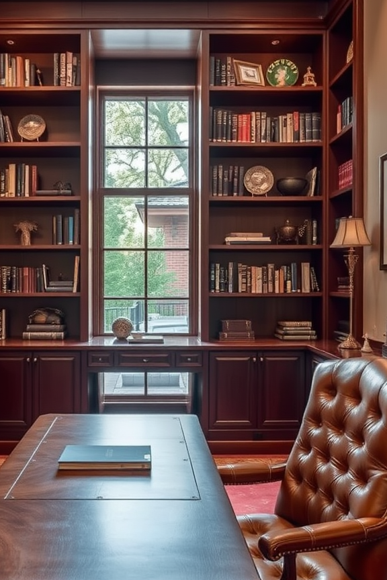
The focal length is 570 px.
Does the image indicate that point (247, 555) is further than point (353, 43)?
No

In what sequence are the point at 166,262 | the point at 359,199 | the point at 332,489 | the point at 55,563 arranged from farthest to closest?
the point at 166,262
the point at 359,199
the point at 332,489
the point at 55,563

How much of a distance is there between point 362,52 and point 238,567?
12.5ft

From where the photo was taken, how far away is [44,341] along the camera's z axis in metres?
4.41

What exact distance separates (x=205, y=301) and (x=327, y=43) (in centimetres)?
219

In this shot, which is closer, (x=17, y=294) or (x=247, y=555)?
(x=247, y=555)

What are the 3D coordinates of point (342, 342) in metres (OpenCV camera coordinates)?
(1.04, 0.37, 4.08)

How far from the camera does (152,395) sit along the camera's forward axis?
14.9 ft

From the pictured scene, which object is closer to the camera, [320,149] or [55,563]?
[55,563]

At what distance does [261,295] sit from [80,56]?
2.33 metres

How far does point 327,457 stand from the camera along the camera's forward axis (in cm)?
194

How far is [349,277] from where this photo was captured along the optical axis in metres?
4.26

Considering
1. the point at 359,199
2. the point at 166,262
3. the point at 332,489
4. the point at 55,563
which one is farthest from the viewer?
the point at 166,262

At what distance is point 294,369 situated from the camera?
429 cm

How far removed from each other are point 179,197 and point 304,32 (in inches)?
62.5

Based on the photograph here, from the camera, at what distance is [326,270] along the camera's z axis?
4591 millimetres

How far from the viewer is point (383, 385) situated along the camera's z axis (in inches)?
68.2

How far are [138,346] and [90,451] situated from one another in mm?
2357

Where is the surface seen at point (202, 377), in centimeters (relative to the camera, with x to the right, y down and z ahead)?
(6, 66, 425)

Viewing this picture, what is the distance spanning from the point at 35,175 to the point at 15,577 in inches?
154

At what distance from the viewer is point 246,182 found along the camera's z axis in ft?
15.9

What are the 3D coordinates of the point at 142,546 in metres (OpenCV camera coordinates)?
(-0.11, 0.58, 1.25)

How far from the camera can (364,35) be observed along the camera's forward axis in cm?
411
